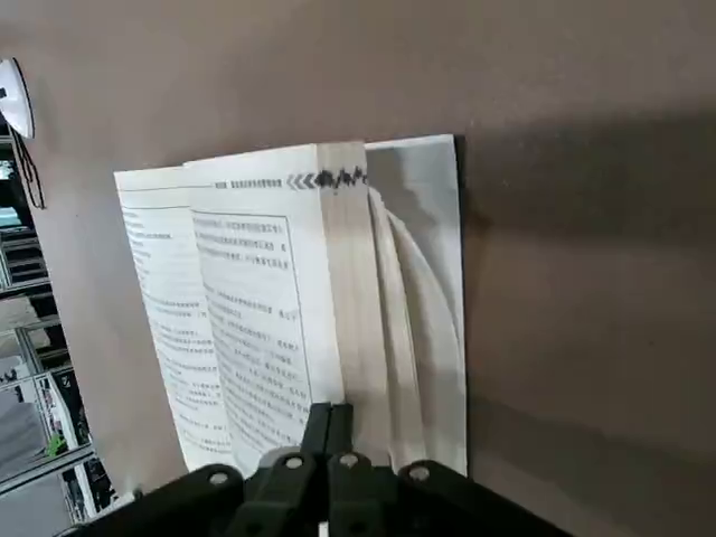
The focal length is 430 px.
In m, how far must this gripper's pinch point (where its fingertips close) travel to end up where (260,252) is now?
0.072

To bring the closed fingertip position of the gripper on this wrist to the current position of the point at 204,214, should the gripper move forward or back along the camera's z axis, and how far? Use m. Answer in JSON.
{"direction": "forward", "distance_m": 0.050}

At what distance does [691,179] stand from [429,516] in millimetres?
98

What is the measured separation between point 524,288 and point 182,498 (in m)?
0.110

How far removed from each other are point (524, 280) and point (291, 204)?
0.268 feet

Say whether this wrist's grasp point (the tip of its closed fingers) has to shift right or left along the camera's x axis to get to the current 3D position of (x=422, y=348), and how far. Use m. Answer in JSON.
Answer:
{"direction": "right", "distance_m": 0.032}

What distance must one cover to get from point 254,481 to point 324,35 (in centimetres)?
16.5

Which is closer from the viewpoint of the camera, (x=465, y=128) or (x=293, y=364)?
(x=465, y=128)

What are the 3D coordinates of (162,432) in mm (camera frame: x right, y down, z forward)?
(-255, 211, 559)

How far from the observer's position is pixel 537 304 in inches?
5.29

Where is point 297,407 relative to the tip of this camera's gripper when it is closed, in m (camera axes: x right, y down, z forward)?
(-0.017, 0.003, 0.025)

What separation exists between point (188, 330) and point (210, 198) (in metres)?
0.121

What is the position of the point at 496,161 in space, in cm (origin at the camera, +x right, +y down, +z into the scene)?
(4.2, -3.4, 13.4)

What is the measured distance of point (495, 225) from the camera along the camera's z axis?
0.139 metres

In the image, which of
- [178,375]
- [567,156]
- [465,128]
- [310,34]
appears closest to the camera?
[567,156]

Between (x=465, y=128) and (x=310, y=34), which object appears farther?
(x=310, y=34)

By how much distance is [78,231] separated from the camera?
68.3cm

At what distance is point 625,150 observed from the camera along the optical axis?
0.354ft

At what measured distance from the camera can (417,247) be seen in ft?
0.511

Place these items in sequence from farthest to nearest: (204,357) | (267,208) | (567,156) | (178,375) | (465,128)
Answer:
(178,375) > (204,357) > (267,208) > (465,128) > (567,156)

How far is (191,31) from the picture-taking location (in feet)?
0.855

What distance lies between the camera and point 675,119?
99 millimetres

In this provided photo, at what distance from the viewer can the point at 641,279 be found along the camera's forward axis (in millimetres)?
111

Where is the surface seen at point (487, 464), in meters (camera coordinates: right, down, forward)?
(0.049, 0.074, 0.164)

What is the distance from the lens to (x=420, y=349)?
0.163 meters

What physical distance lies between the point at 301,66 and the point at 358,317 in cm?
11.8

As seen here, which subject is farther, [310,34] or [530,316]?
[310,34]
